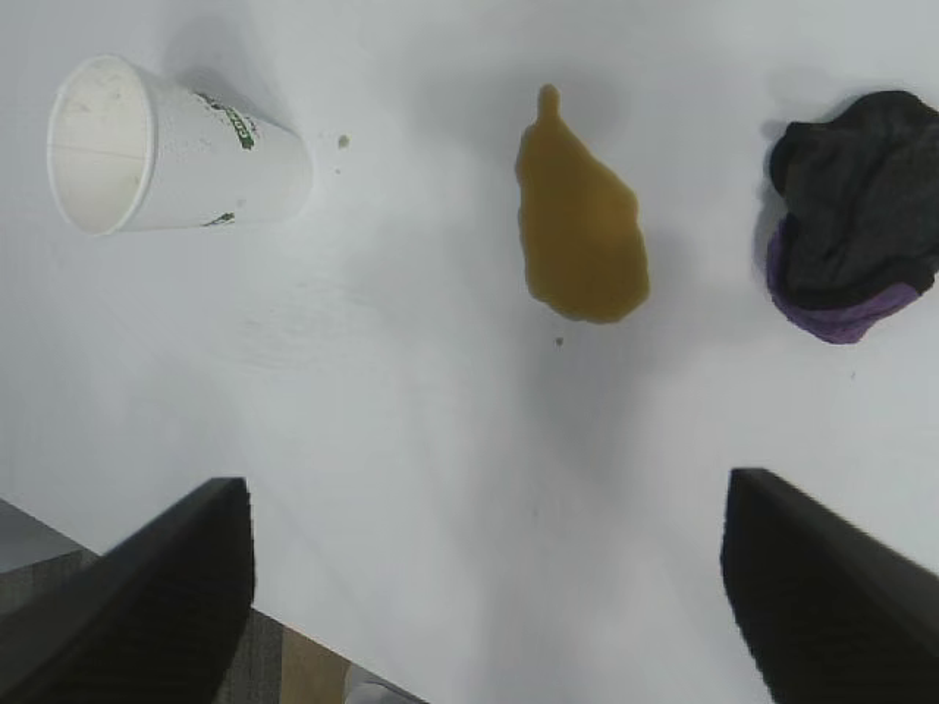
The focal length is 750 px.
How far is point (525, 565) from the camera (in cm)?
36.9
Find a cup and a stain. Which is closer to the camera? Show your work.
Cup: at (148, 153), depth: about 31.4 cm
Stain: at (578, 216), depth: about 35.1 cm
Depths: 31.4 < 35.1
Answer: cup
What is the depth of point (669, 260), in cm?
33.0
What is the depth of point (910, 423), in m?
0.285
